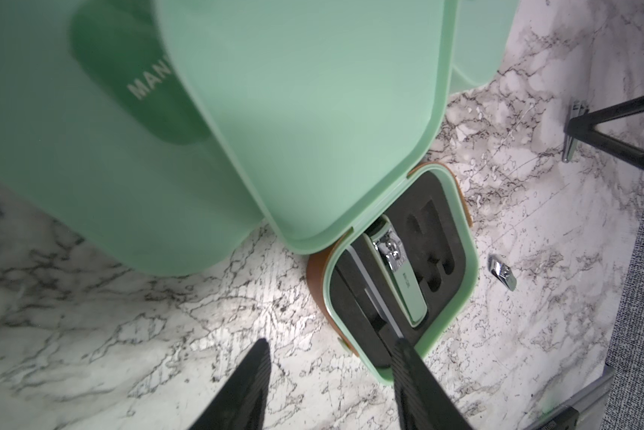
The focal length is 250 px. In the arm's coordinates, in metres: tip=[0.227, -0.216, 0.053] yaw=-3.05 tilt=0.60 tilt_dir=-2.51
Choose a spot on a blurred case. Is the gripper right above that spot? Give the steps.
Blurred case: at (54, 173)
Spot straight below the gripper: (284, 298)
Gap right in the image ≈ -0.070 m
Gap up in the image ≈ 0.064 m
Image right, in the arm's axes = (cos(yaw), sin(yaw)) = (cos(-3.05), sin(-3.05)) = (-0.996, -0.091)
Image up, in the arm's axes = (-sin(yaw), cos(yaw)) = (0.091, -0.996)
Move = gap right × image right + gap up × image up = -0.070 × (-0.996, -0.091) + 0.064 × (0.091, -0.996) = (0.076, -0.057) m
Goal = tip + move = (0.227, -0.216) + (0.076, -0.057) = (0.303, -0.273) m
Distance to move = √(0.076² + (-0.057)²) = 0.095 m
Lined up (within 0.02 m)? 0.095 ≥ 0.02, so no
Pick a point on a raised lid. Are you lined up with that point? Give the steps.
Raised lid: at (310, 94)
Spot straight below the gripper: (284, 298)
Gap right in the image ≈ -0.008 m, after correcting for the viewing angle (in raw pixels, the point is right of the landing spot)
Gap up in the image ≈ 0.084 m
Image right, in the arm's axes = (cos(yaw), sin(yaw)) = (cos(-3.05), sin(-3.05)) = (-0.996, -0.091)
Image up, in the arm's axes = (-sin(yaw), cos(yaw)) = (0.091, -0.996)
Move = gap right × image right + gap up × image up = -0.008 × (-0.996, -0.091) + 0.084 × (0.091, -0.996) = (0.016, -0.083) m
Goal = tip + move = (0.227, -0.216) + (0.016, -0.083) = (0.243, -0.299) m
Distance to move = √(0.016² + (-0.083)²) = 0.085 m
Lined up (within 0.02 m)? 0.085 ≥ 0.02, so no
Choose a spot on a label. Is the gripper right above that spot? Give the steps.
Label: at (125, 63)
Spot straight below the gripper: (284, 298)
Gap right in the image ≈ -0.053 m
Gap up in the image ≈ 0.091 m
Image right, in the arm's axes = (cos(yaw), sin(yaw)) = (cos(-3.05), sin(-3.05)) = (-0.996, -0.091)
Image up, in the arm's axes = (-sin(yaw), cos(yaw)) = (0.091, -0.996)
Move = gap right × image right + gap up × image up = -0.053 × (-0.996, -0.091) + 0.091 × (0.091, -0.996) = (0.061, -0.086) m
Goal = tip + move = (0.227, -0.216) + (0.061, -0.086) = (0.288, -0.302) m
Distance to move = √(0.061² + (-0.086)²) = 0.105 m
Lined up (within 0.02 m)? 0.105 ≥ 0.02, so no
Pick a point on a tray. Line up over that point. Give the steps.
Tray: at (470, 260)
Spot straight below the gripper: (284, 298)
Gap right in the image ≈ 0.130 m
Gap up in the image ≈ 0.001 m
Image right, in the arm's axes = (cos(yaw), sin(yaw)) = (cos(-3.05), sin(-3.05)) = (-0.996, -0.091)
Image up, in the arm's axes = (-sin(yaw), cos(yaw)) = (0.091, -0.996)
Move = gap right × image right + gap up × image up = 0.130 × (-0.996, -0.091) + 0.001 × (0.091, -0.996) = (-0.129, -0.013) m
Goal = tip + move = (0.227, -0.216) + (-0.129, -0.013) = (0.098, -0.229) m
Distance to move = √((-0.129)² + (-0.013)²) = 0.130 m
Lined up to begin with (within 0.02 m)? 0.130 ≥ 0.02, so no
